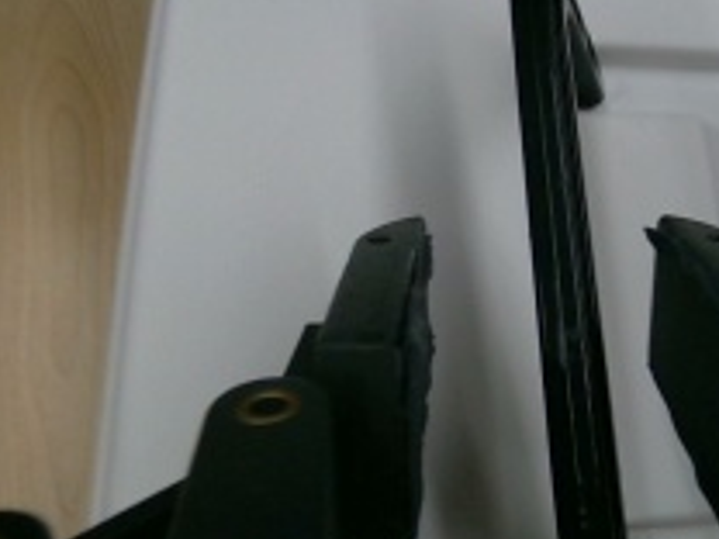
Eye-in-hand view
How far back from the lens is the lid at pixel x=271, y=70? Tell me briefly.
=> Relative to the camera, the lid at pixel x=271, y=70 sits at a depth of 15.0 centimeters.
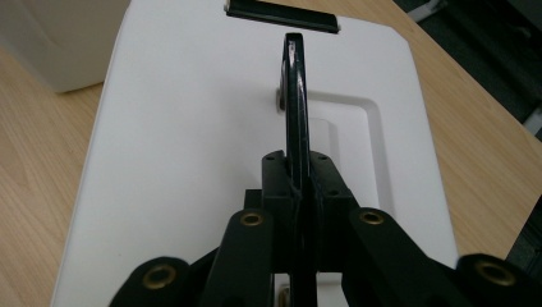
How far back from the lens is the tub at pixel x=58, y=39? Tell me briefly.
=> Relative to the camera, the tub at pixel x=58, y=39 sits at a depth of 19.6 centimeters.
